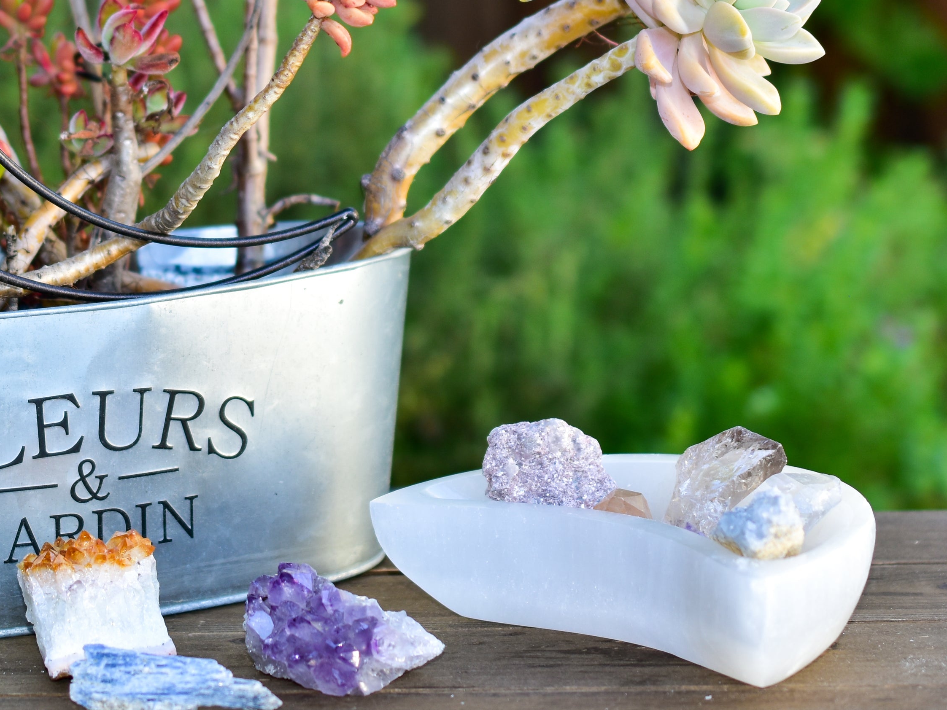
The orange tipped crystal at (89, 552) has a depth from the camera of 0.528 meters.
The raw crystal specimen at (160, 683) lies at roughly 0.502 meters from the camera.
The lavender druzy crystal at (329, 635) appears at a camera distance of 0.515 meters.
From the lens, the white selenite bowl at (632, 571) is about 0.528 meters away.
